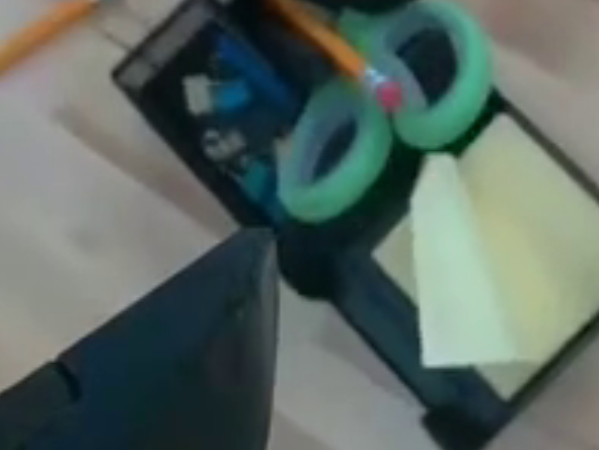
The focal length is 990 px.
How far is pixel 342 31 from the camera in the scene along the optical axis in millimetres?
318

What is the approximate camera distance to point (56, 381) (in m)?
0.074

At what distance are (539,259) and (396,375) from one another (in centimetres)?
7.4

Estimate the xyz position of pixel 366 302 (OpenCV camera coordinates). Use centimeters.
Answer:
(2.8, 3.0, 40.1)

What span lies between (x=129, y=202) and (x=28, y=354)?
77 millimetres

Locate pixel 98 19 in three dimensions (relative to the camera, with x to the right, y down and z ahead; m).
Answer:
(-0.089, -0.093, 0.452)

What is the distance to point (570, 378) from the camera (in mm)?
386

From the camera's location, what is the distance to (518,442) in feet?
1.279

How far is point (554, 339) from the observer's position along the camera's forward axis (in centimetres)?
36.6

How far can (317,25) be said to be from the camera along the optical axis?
32.8 centimetres

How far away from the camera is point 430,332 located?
1.149 ft

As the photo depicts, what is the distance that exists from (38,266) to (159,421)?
393mm

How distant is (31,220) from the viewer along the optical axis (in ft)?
1.482

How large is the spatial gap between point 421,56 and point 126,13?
20.0 centimetres

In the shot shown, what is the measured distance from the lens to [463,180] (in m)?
0.376

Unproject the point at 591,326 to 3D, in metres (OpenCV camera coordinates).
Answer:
(0.106, 0.037, 0.356)

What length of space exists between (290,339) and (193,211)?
2.69 inches

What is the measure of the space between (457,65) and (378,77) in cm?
2.3
